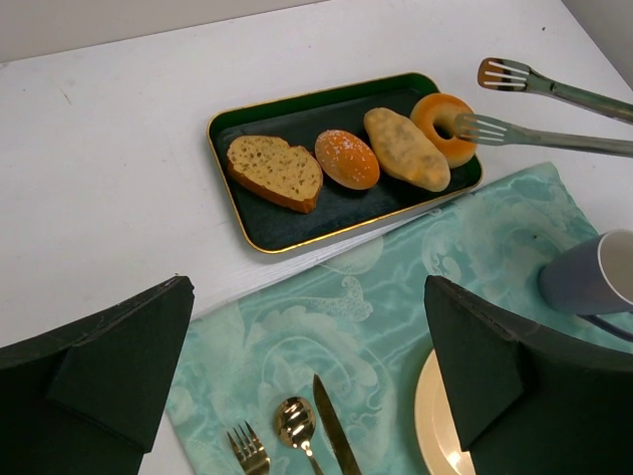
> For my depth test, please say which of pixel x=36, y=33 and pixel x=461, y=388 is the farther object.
pixel x=36, y=33
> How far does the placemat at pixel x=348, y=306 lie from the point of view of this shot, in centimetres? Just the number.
41.6
